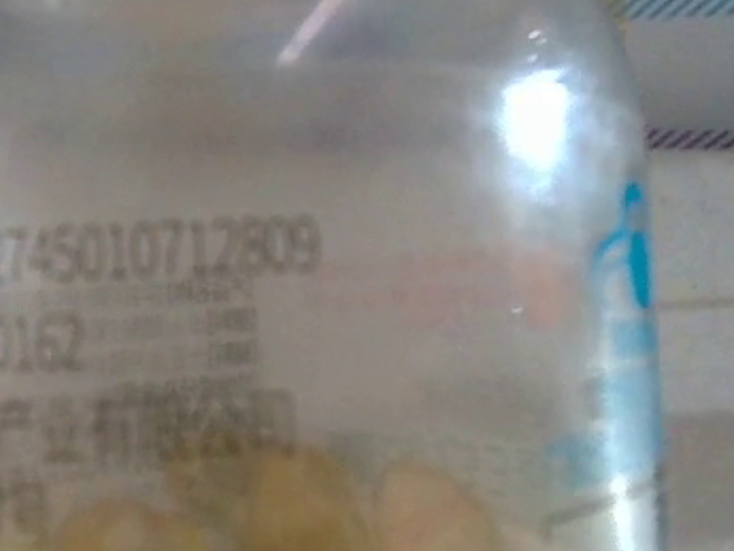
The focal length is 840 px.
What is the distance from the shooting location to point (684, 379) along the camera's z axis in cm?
43.7

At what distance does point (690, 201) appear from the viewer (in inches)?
22.75

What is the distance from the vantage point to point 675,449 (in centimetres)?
39.9

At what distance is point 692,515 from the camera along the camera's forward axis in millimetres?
368
